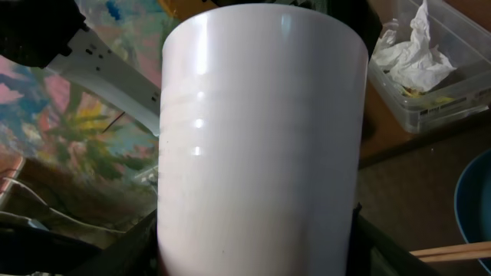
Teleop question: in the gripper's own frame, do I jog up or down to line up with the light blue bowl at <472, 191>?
down

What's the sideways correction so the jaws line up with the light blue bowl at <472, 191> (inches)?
10.9 inches right

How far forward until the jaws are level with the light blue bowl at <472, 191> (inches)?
6.9 inches

